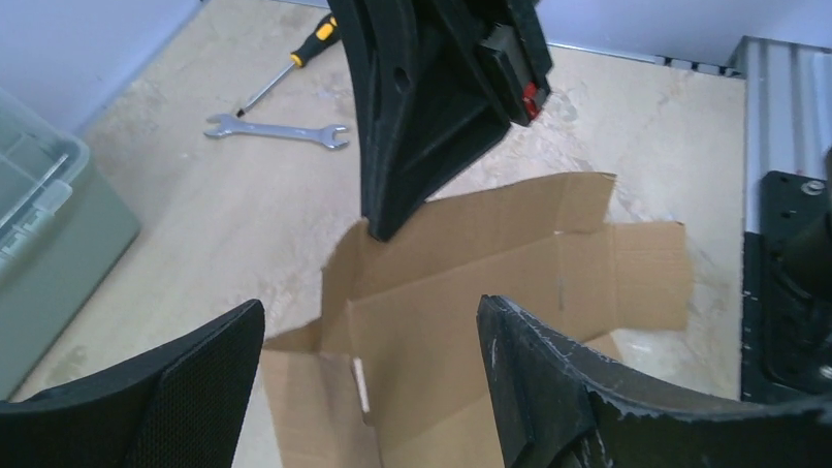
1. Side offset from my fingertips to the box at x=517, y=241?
right by 3.3 inches
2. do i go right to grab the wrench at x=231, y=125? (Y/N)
N
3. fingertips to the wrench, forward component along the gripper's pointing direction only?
13.7 inches
